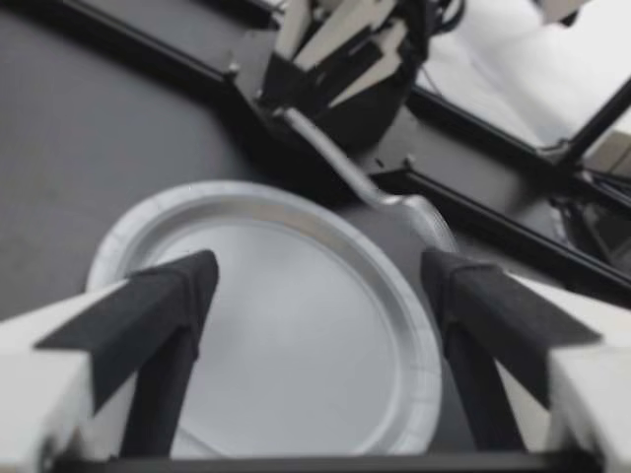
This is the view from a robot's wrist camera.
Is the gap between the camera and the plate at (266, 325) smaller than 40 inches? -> Yes.
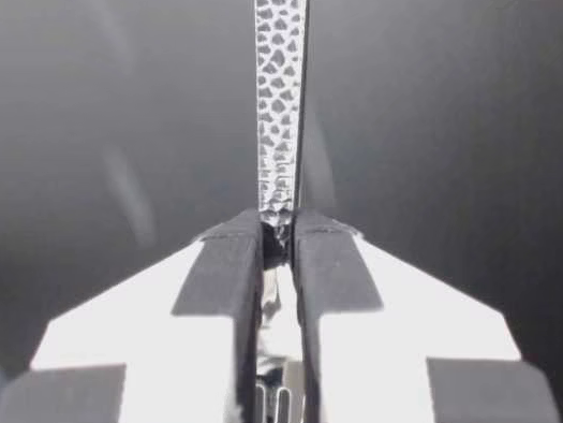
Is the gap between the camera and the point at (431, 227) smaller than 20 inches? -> Yes.
